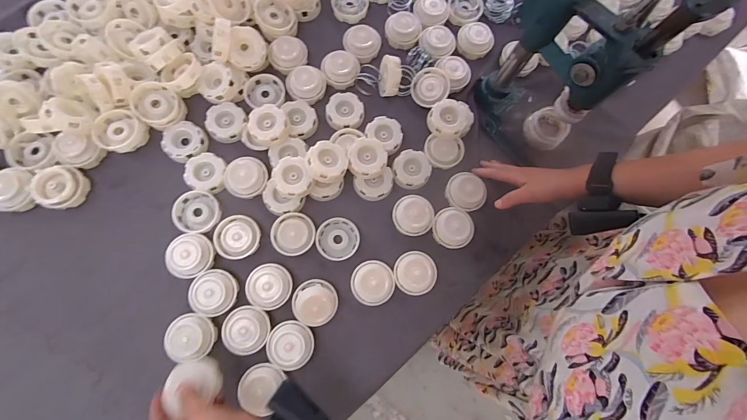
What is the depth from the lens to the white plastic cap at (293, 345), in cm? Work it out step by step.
Edges: (290, 320), (290, 371)
Real size across the line of sight ≈ 7.5 cm
Apparent size = 371 − 320 = 51 px
Focal length ≈ 330 px
Depth = focal length × real size ÷ apparent size = 330 × 7.5 ÷ 51 = 48.5 cm
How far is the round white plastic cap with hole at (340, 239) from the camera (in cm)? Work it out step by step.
Edges: (315, 239), (360, 239)
Real size across the line of sight ≈ 7.2 cm
Apparent size = 360 − 315 = 45 px
Depth = focal length × real size ÷ apparent size = 330 × 7.2 ÷ 45 = 52.8 cm
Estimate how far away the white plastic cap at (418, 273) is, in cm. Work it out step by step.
Edges: (415, 250), (415, 296)
Real size across the line of sight ≈ 7.0 cm
Apparent size = 296 − 250 = 46 px
Depth = focal length × real size ÷ apparent size = 330 × 7.0 ÷ 46 = 50.2 cm
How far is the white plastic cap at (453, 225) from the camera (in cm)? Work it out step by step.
Edges: (432, 228), (474, 228)
Real size across the line of sight ≈ 6.8 cm
Apparent size = 474 − 432 = 42 px
Depth = focal length × real size ÷ apparent size = 330 × 6.8 ÷ 42 = 53.4 cm
